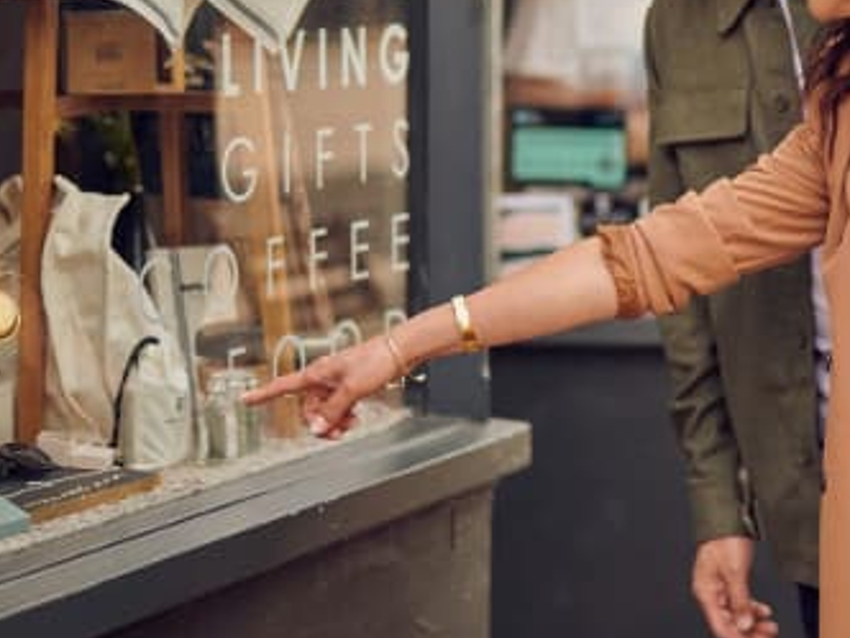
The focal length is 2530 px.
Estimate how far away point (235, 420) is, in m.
3.484
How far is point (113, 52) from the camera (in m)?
3.369
